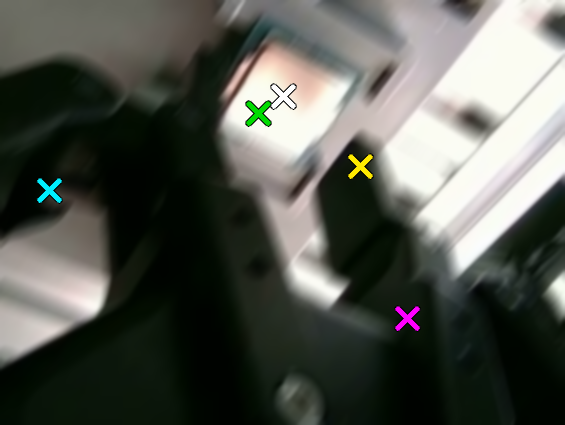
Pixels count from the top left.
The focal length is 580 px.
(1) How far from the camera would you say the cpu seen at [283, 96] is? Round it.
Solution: 17 centimeters.
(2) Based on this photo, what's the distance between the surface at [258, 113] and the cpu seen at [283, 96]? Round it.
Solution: 1 centimeter.
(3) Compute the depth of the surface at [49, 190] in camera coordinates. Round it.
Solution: 10 centimeters.
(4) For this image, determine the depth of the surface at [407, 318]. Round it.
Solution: 10 centimeters.
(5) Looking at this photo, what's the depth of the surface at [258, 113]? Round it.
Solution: 17 centimeters.
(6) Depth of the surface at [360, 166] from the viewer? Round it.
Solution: 15 centimeters.
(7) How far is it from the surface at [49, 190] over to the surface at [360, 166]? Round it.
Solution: 8 centimeters.
